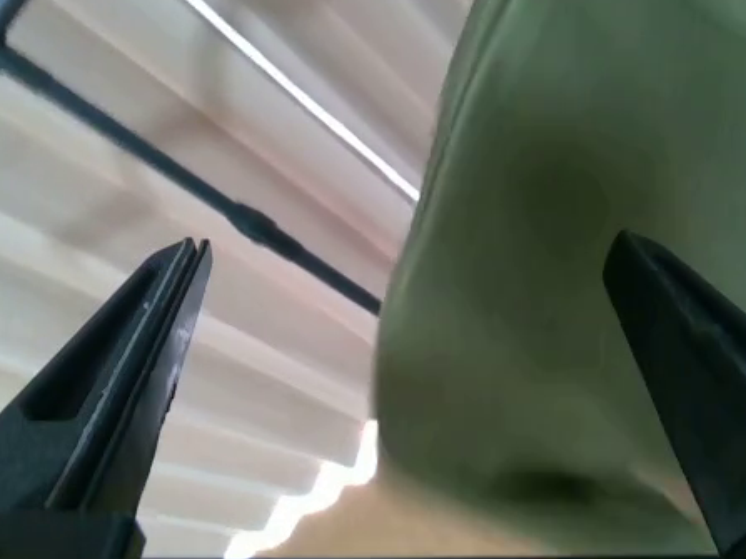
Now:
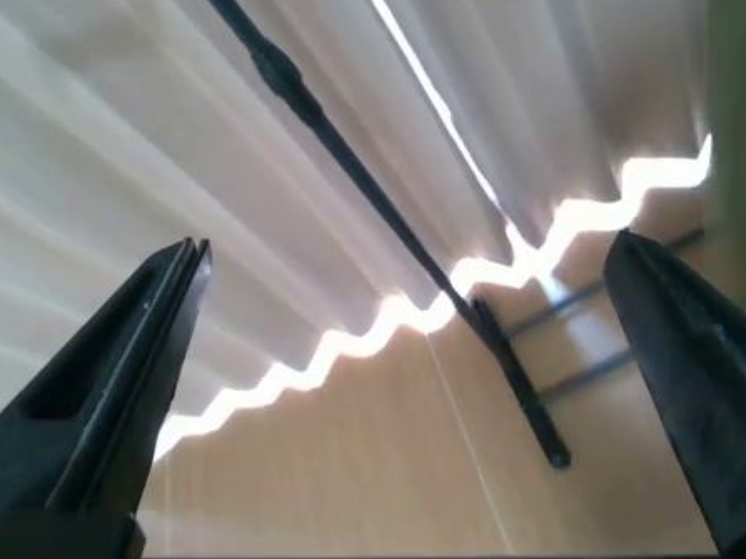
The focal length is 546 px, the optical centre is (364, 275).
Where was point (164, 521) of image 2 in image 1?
out of view
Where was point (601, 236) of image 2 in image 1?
hidden
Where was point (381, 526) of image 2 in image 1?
out of view
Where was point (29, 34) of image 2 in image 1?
[43, 229]
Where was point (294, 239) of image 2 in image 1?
[312, 342]
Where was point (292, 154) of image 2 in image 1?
[291, 269]
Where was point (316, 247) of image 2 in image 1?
[334, 344]
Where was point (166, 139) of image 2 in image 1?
hidden
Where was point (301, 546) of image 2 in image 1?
out of view
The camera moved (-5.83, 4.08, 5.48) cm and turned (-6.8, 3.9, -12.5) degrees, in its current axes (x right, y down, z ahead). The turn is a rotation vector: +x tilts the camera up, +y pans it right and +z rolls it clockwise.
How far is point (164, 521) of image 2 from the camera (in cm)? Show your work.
Match in image 1: out of view, so can't triangulate
Depth ≈ 140.0 cm
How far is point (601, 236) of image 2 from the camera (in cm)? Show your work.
Match in image 1: hidden, so can't triangulate
Depth ≈ 115.1 cm
